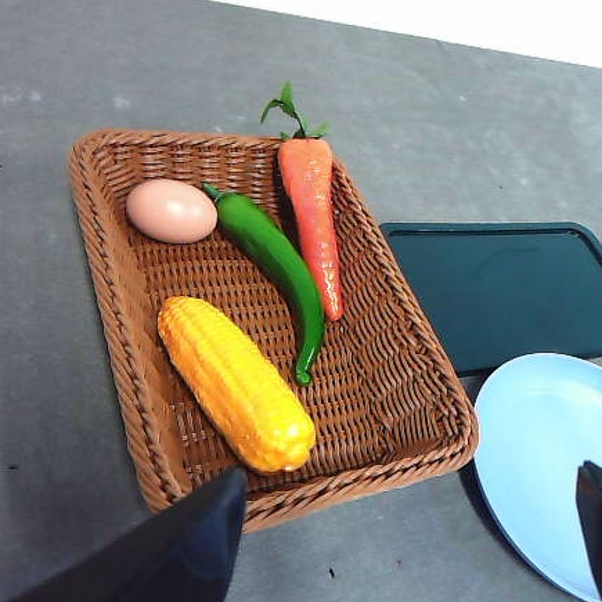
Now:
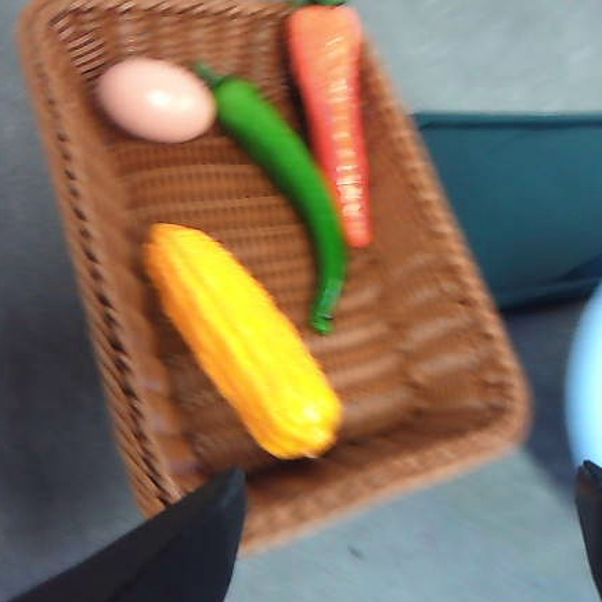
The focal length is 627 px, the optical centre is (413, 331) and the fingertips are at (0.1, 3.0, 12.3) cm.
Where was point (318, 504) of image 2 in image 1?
[298, 500]
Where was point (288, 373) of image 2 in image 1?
[274, 401]
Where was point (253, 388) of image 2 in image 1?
[244, 411]
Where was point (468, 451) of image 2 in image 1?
[428, 462]
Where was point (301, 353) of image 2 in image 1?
[285, 388]
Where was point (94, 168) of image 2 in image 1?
[122, 256]
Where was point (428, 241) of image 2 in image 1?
[391, 308]
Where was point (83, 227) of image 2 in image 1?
[111, 290]
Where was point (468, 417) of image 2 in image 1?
[428, 444]
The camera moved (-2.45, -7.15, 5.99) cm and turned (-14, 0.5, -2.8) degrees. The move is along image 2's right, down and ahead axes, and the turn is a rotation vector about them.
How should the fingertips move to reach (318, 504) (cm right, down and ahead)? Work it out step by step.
Match in image 1: (298, 500)
Lens distortion: small
With the camera's turn undone = (298, 500) rotated by (14, -0.5, 2.8) degrees = (292, 337)
Disparity in y = 337 - 504 = -167 px
Pixels from centre = 337 - 331 = 6 px
Depth = (focal length · move down - pixels from centre · move ahead) / disparity = (627 · (-7.15) - 6 · 5.99) / (-167) = (-4483.05 - 35.94) / (-167) = -4518.99 / (-167) = 27.1 cm
Right of the camera = (x - centre x) · depth / focal length = (318 - 413) · 27.1 / 627 = -4.1 cm
Down from the camera = (y - centre y) · depth / focal length = (504 - 331) · 27.1 / 627 = 7.5 cm
From the fingertips = (right, down, depth) - fingertips = (-4.1, 7.5, 27.1) - (0.1, 3.0, 12.3) = (-4.2, 4.5, 14.8) cm
Would the fingertips close on that exact spot? no
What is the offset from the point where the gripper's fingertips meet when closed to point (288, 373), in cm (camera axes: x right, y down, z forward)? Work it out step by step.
Match in image 1: (274, 401)
Lens distortion: small
With the camera's turn undone = (274, 401) rotated by (14, -0.5, 2.8) degrees = (268, 240)
Disparity in y = 240 - 373 = -133 px
Pixels from centre = 240 - 331 = -91 px
Depth = (focal length · move down - pixels from centre · move ahead) / disparity = (627 · (-7.15) - (-91) · 5.99) / (-133) = (-4483.05 - (-545.09)) / (-133) = -3937.96 / (-133) = 29.6 cm
Right of the camera = (x - centre x) · depth / focal length = (288 - 413) · 29.6 / 627 = -5.9 cm
Down from the camera = (y - centre y) · depth / focal length = (373 - 331) · 29.6 / 627 = 2.0 cm
From the fingertips = (right, down, depth) - fingertips = (-5.9, 2.0, 29.6) - (0.1, 3.0, 12.3) = (-6.0, -1.0, 17.3) cm
Would the fingertips close on that exact spot? no
